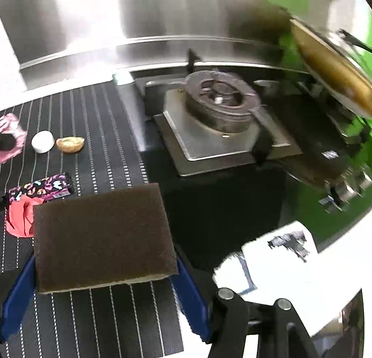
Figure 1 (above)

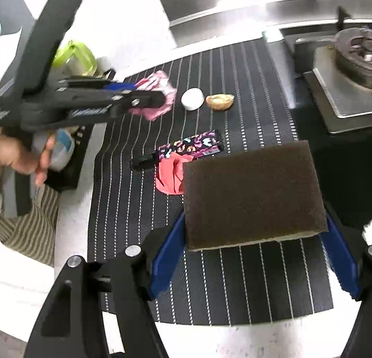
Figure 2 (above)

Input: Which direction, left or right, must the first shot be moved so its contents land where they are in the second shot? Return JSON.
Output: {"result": "right"}
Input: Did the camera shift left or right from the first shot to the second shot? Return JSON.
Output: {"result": "left"}
